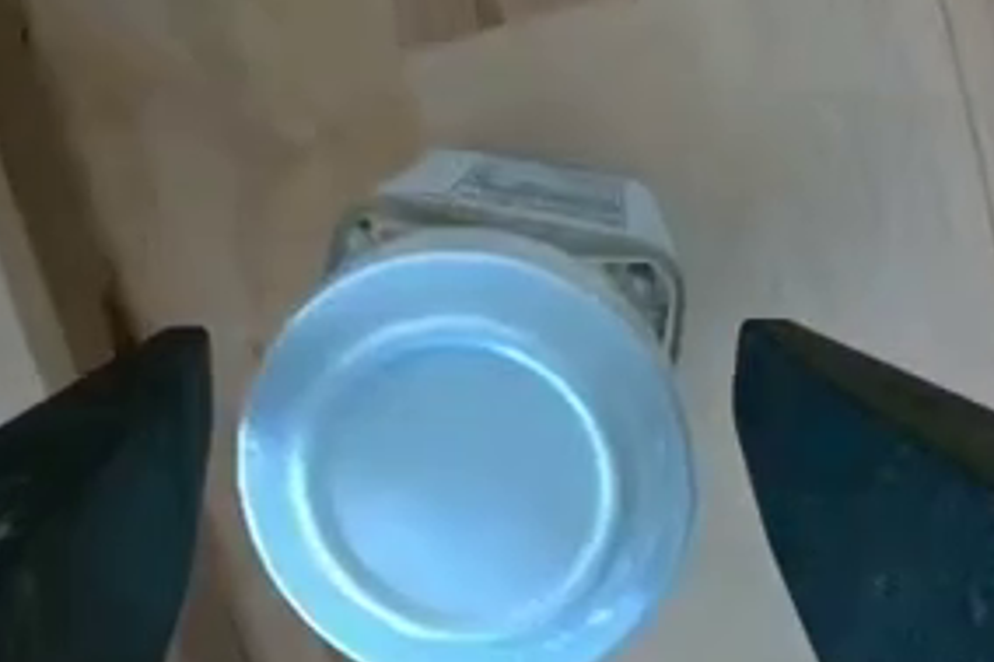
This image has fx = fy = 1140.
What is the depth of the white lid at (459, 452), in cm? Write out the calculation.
Physical span ≈ 4.3 cm
Endpoints: (311, 304), (633, 626)
Span in pixels = sqrt((633 - 311)^2 + (626 - 304)^2) = 455 px
Depth = focal length * physical span / span in pixels = 1140 * 4.3 / 455 = 10.8 cm
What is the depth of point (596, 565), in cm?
10.5
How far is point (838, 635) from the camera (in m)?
0.087
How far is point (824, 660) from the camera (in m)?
0.090
